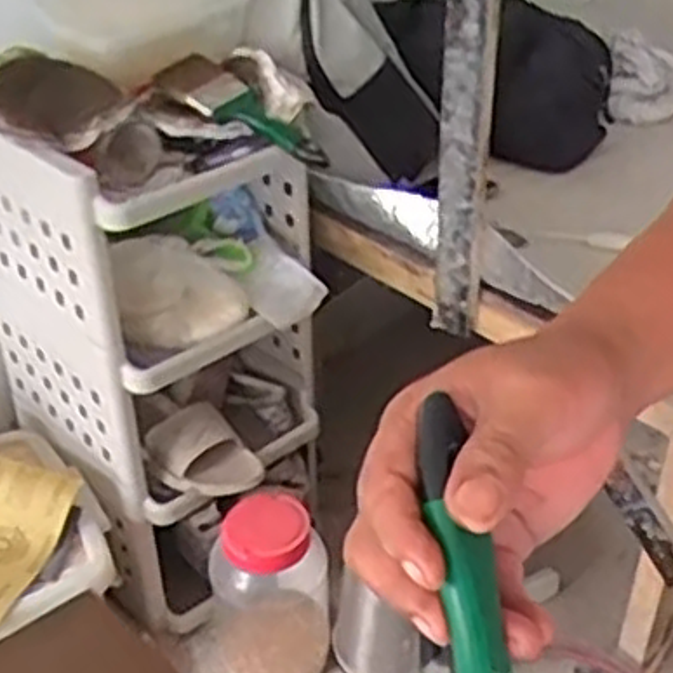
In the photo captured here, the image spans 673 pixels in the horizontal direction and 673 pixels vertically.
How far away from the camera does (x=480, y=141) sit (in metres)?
1.15

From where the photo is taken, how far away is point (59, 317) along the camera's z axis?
47.37 inches

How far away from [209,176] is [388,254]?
334mm

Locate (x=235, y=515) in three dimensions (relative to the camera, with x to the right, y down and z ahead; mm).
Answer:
(-124, 220, 1249)

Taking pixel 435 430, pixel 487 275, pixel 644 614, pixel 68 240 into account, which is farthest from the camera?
pixel 644 614

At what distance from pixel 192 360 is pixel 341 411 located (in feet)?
2.80

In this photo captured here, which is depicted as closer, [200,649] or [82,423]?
[82,423]

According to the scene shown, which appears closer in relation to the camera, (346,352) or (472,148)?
(472,148)

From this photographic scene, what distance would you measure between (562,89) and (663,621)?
77.6cm

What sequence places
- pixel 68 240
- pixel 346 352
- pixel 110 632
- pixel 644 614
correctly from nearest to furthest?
pixel 110 632 → pixel 68 240 → pixel 644 614 → pixel 346 352

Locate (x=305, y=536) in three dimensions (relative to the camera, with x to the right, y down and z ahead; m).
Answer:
(-0.038, 0.240, 1.220)

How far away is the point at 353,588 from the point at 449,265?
17.04 inches

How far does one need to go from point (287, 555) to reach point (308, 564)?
0.154ft

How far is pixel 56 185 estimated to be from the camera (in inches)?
46.63

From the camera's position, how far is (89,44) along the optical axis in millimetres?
1201

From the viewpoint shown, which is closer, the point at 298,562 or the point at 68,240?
the point at 68,240

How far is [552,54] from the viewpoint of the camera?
1530 mm

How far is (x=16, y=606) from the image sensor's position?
1125 millimetres

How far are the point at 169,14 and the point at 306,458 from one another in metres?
0.61

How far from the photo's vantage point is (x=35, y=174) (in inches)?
46.34

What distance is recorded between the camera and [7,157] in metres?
1.16

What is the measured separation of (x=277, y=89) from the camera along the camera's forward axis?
119.2cm

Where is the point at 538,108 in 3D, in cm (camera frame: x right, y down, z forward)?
(29.3, -32.9, 151.4)
